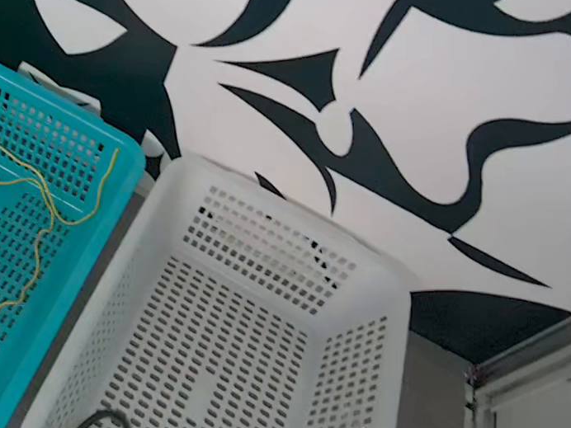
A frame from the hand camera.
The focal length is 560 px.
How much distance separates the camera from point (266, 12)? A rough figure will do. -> 0.53 meters
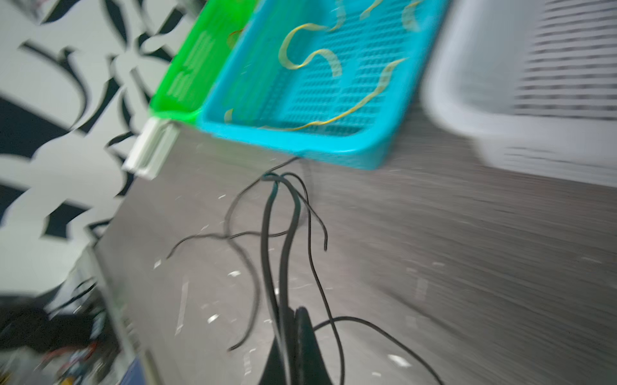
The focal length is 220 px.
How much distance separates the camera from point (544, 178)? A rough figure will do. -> 0.17 meters
